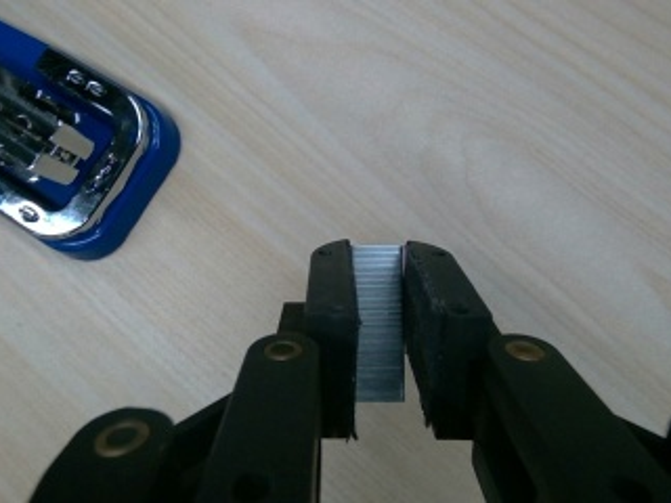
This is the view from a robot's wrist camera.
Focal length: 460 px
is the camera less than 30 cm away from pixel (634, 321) Yes
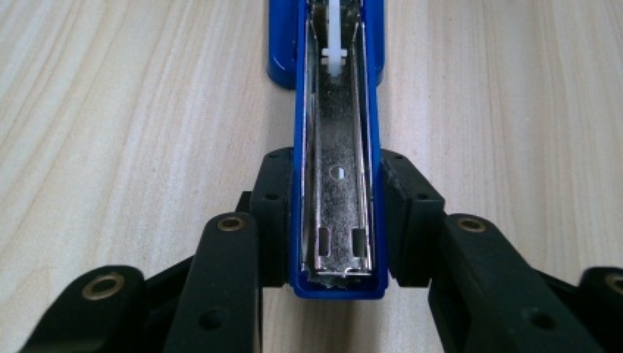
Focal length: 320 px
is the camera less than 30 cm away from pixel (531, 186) Yes
